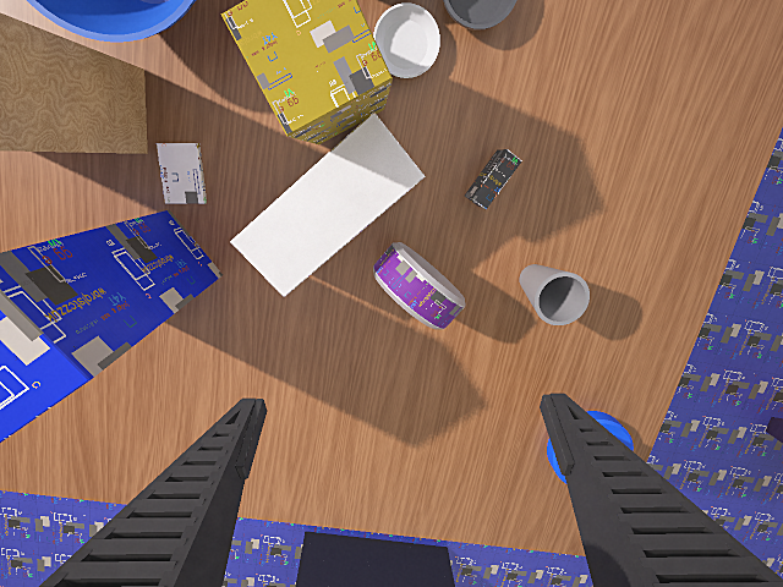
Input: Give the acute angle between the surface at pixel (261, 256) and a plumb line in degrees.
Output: 90
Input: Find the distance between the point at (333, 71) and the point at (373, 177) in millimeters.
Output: 96
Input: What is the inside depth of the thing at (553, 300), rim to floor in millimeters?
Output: 61
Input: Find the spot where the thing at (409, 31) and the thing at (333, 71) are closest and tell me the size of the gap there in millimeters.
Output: 12
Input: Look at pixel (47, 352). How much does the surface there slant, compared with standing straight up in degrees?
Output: 90
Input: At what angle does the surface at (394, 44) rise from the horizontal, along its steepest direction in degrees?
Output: 0
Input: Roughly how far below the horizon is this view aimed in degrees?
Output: 73
